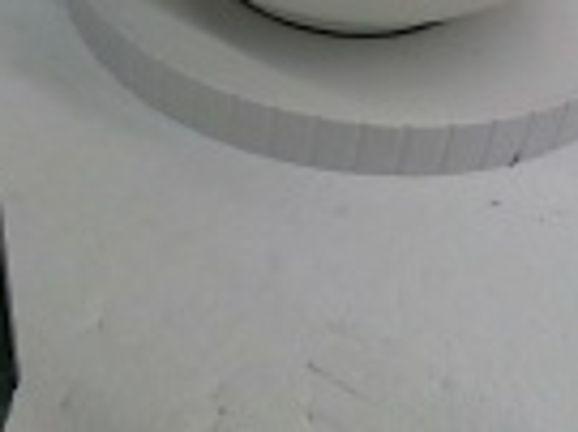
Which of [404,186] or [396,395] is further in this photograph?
[404,186]

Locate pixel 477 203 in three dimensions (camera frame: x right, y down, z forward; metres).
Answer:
(0.043, -0.002, 0.217)

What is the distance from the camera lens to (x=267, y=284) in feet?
0.641

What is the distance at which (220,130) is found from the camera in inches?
8.73

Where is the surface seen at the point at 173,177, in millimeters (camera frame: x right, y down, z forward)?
(-27, -8, 214)

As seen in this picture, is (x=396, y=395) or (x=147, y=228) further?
(x=147, y=228)

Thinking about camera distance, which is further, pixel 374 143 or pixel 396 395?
pixel 374 143

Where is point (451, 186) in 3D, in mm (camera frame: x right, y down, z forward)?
(37, -6, 220)

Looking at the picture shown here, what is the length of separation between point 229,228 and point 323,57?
0.165ft

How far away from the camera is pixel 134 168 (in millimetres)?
215

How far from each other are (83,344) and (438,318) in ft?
0.238

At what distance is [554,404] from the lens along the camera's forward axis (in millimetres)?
181

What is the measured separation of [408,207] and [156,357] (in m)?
0.069

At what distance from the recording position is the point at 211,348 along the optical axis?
183mm

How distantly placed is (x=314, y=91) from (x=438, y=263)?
0.049 metres

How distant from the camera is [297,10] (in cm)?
21.5

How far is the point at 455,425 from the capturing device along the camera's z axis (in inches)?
6.93

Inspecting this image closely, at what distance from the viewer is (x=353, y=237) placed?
8.12 inches

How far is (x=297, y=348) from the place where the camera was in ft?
0.606

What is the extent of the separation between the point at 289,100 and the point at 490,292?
0.205ft

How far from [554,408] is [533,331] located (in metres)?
0.018
